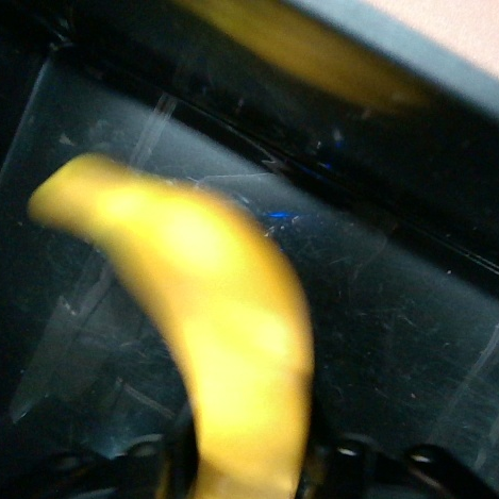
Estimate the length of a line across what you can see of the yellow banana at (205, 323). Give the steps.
Real span ≈ 12.1 cm
Endpoints: (119, 164), (295, 489)
Span in pixels = √((295 − 119)² + (489 − 164)²) = 370 px
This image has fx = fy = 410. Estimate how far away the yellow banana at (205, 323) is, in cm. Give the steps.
Depth = focal length × real span / span in pixels = 410 × 12.1 / 370 = 13.4 cm
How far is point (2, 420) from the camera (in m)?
0.166
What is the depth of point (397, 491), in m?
0.103
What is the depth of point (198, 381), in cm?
11.9
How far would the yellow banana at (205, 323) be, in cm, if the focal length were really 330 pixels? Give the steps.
Depth = focal length × real span / span in pixels = 330 × 12.1 / 370 = 10.8 cm
